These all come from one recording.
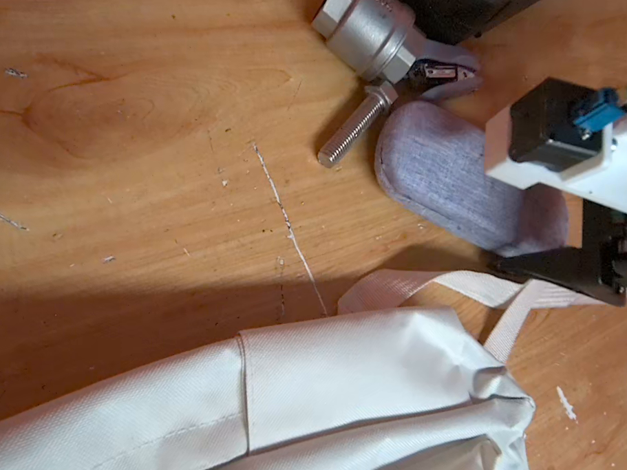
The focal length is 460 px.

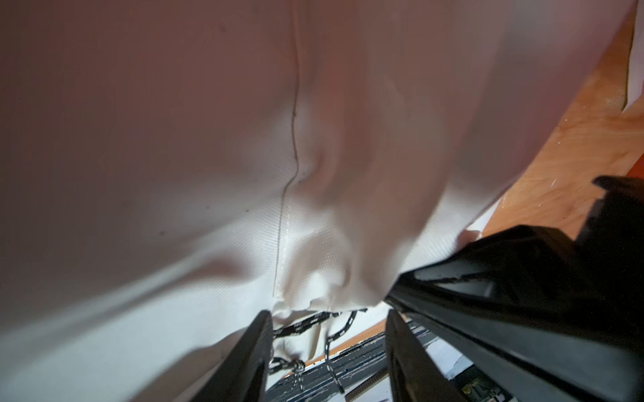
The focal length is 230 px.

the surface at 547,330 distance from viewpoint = 7.2cm.
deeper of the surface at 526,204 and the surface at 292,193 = The surface at 526,204.
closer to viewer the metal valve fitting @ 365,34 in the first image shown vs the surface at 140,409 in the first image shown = The surface at 140,409 in the first image shown.
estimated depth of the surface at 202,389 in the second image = 5.9cm.
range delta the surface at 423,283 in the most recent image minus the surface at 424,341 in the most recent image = -30.0cm.
